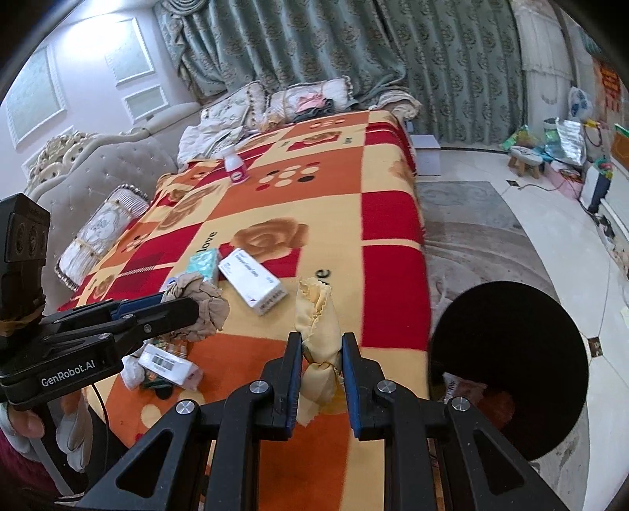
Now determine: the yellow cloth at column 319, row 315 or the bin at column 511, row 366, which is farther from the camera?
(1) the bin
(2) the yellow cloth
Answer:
1
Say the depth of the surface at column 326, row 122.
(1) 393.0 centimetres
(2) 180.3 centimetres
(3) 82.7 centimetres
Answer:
3
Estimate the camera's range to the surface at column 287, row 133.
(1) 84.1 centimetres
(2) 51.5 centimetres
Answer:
1
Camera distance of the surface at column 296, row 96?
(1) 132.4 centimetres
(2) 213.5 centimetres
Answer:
1
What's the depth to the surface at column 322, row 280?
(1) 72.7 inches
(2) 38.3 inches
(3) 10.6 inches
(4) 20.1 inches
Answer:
3
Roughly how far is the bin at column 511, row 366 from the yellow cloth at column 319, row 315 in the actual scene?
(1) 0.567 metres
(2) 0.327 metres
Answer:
2
